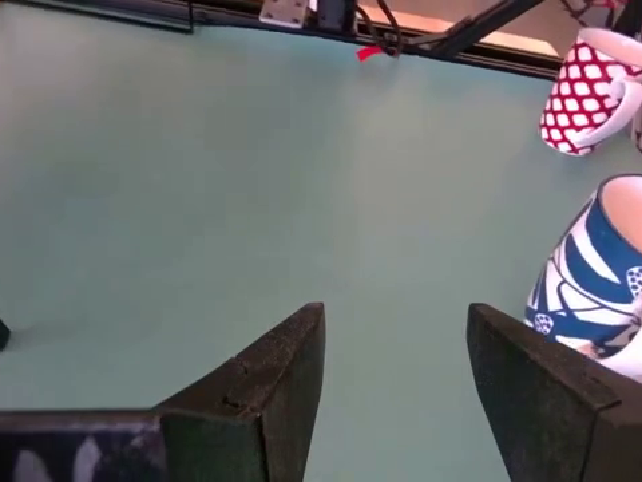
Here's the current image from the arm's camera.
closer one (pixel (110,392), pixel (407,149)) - Pixel (110,392)
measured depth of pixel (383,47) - 52.1cm
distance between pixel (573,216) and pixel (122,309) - 36.4cm
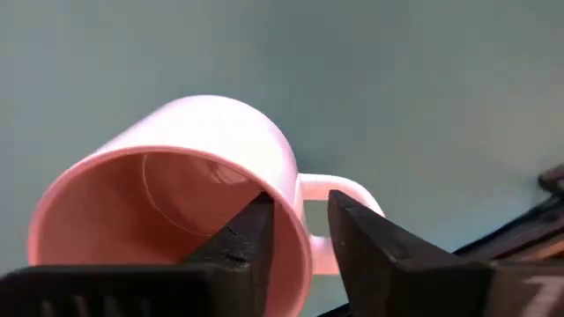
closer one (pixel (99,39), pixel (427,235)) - Pixel (99,39)
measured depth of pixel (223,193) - 17.2cm
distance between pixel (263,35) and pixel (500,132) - 16.6cm
